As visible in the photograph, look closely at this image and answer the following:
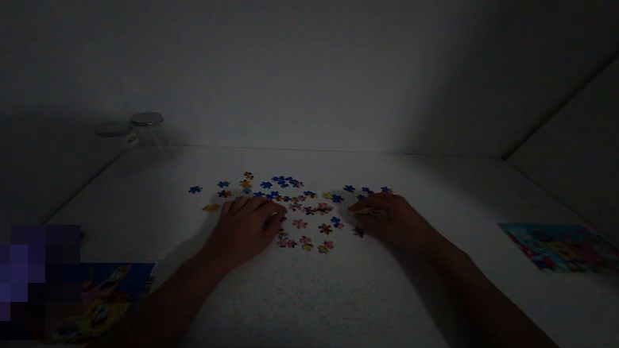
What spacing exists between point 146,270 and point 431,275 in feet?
1.170

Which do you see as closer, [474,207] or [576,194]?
[474,207]

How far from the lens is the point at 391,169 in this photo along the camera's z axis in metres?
0.523

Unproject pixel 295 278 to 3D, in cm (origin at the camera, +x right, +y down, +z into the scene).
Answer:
(-1.9, 18.1, 34.2)

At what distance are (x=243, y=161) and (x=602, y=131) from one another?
0.947m

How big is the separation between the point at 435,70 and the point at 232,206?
1.621ft

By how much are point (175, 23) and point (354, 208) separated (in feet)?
1.832

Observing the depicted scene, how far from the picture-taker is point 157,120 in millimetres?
433

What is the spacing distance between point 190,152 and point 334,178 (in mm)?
303

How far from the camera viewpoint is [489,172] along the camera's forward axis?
564mm

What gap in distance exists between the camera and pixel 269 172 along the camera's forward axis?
1.652ft

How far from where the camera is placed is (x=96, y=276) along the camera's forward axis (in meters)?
0.311

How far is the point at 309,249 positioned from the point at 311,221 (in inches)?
2.37

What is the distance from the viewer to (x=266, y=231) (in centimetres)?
34.9

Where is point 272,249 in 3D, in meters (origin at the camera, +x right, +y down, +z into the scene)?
(-0.055, 0.144, 0.369)

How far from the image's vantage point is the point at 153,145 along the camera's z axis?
1.592 ft

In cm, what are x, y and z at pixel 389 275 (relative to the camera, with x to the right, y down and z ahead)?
(10.7, 18.1, 36.3)

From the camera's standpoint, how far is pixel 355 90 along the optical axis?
0.474m

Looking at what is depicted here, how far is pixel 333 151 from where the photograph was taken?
0.509 m
